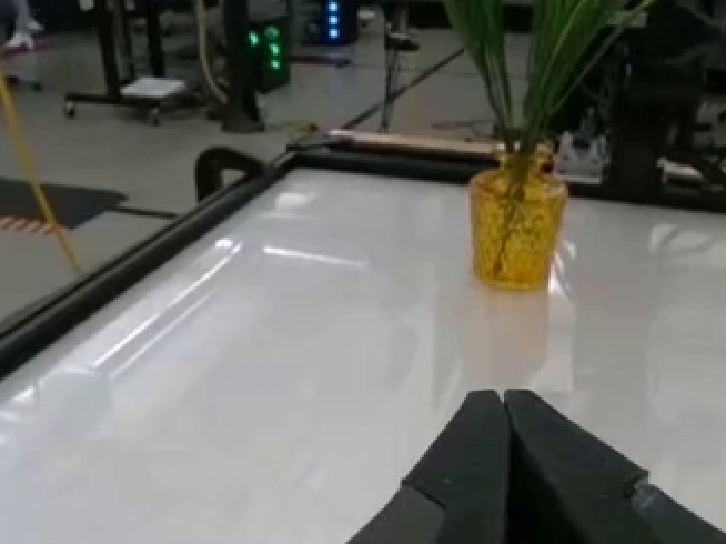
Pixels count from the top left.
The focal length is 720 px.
Question: From the camera's point of view, is point column 245, row 534 or point column 165, row 23 farther away?
Answer: point column 165, row 23

Question: Tell me how far into the scene point column 391, row 354 sits, measured from the camera.
Answer: approximately 0.46 meters

Question: Could you estimate how far point column 134, row 121 is from the camera?
Answer: approximately 4.60 meters

Question: How far is point column 194, row 112 from me, looking through this camera?
Answer: approximately 4.78 meters

Question: Report the depth value at point column 662, row 74.
Answer: approximately 0.66 meters

Question: Range to point column 152, row 145?
Answer: approximately 4.12 meters

